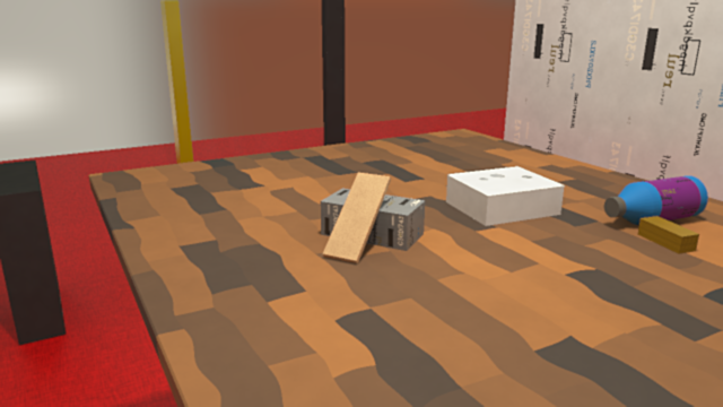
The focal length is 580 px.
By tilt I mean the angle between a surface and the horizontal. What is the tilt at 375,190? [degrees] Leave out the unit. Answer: 38
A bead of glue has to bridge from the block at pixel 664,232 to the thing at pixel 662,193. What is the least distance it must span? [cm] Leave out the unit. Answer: 0.6
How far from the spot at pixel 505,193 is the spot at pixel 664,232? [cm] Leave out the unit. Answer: 21.8
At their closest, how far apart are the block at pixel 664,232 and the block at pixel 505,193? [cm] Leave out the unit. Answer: 11.8
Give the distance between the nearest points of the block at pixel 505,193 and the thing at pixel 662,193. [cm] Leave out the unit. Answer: 6.4
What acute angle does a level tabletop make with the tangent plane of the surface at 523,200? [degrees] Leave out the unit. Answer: 90
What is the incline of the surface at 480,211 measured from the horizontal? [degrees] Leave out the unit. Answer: 90
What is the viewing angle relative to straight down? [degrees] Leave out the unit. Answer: 71
